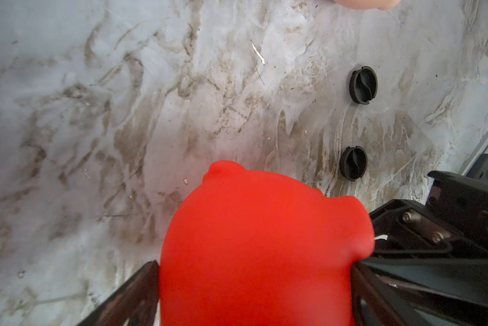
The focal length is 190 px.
Tell me the distance from the camera to the peach piggy bank near (264, 244). Roughly is fine. Don't use digits.
Seventy-seven millimetres
lateral offset of the peach piggy bank near (264, 244) from the gripper fingers? Roughly is fine. Don't use digits.
Four millimetres right
In this camera frame, is the peach piggy bank near (264, 244) above or below where the gripper is pointing, i.e. should it move up or down?
Up
